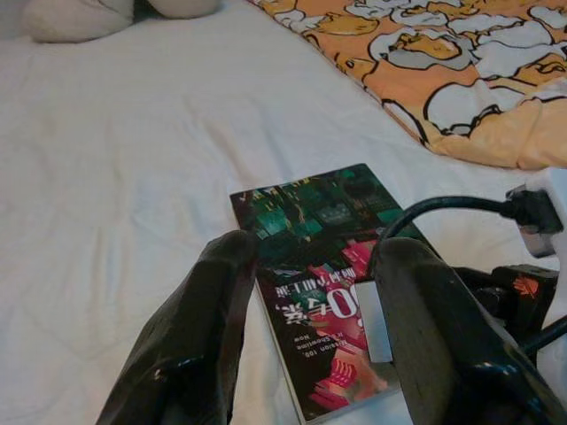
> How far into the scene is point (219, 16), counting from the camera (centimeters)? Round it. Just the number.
87
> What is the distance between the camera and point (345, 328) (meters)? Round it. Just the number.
0.24
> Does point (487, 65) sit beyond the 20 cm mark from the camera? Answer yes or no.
Yes.
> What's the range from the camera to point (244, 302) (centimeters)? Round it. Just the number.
8
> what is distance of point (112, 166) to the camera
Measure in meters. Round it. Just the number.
0.42
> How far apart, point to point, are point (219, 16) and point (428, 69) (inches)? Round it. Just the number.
22
